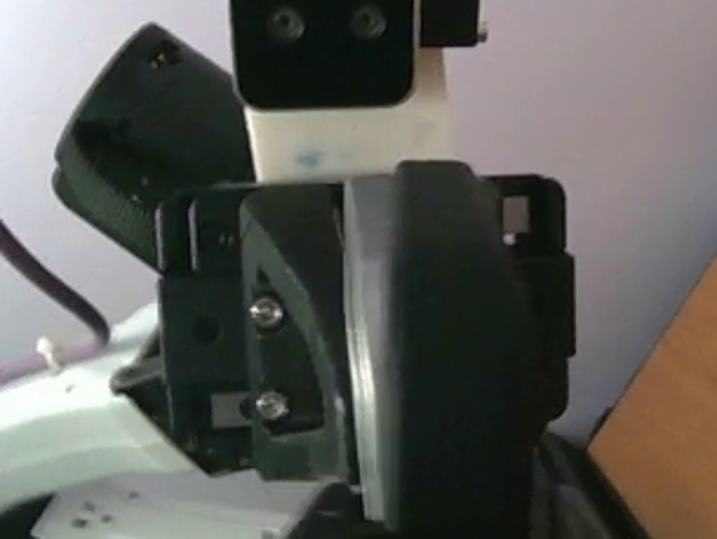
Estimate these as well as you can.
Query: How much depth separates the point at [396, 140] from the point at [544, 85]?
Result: 504 mm
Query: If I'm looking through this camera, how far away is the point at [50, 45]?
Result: 704 mm
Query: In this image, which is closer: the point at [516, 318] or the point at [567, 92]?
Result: the point at [516, 318]
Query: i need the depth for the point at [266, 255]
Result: 193 mm
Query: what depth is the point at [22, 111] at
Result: 715 mm
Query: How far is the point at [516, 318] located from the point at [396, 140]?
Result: 143 mm
